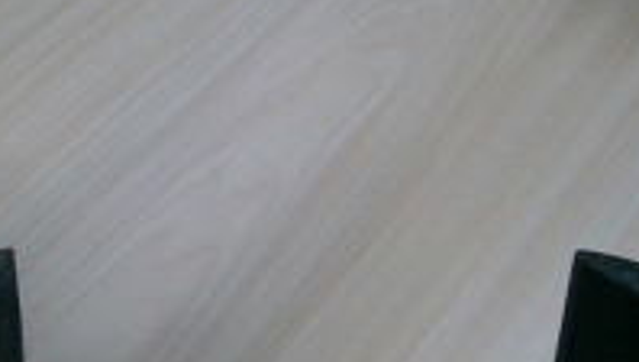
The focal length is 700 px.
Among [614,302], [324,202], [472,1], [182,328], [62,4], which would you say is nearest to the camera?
[614,302]

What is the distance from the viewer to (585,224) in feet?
1.05

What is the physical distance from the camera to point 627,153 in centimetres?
34.1

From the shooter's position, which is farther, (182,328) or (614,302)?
(182,328)

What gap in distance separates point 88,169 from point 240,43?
0.10m

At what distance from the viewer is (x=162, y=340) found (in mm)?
263

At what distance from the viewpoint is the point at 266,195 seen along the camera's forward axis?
0.981ft

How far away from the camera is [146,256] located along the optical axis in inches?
10.90

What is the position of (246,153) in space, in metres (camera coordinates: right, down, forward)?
(-0.033, -0.012, 0.307)

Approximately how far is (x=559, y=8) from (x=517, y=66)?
4.6cm

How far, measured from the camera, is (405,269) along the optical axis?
29.5 centimetres

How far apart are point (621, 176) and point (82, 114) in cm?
24.3

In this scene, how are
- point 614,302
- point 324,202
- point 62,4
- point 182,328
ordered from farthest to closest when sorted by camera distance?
point 62,4
point 324,202
point 182,328
point 614,302

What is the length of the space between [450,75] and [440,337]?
0.13m

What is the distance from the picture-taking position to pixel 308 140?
31.5 cm

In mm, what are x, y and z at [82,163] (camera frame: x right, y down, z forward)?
(-102, -8, 291)

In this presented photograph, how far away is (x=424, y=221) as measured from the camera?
0.31 meters

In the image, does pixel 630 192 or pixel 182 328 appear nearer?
pixel 182 328

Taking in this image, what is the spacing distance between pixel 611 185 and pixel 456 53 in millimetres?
93

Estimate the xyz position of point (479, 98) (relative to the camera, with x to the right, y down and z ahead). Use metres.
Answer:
(0.072, -0.037, 0.342)

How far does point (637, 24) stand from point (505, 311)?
0.18 m

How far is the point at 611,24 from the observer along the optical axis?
377 mm

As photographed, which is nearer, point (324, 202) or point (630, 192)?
point (324, 202)
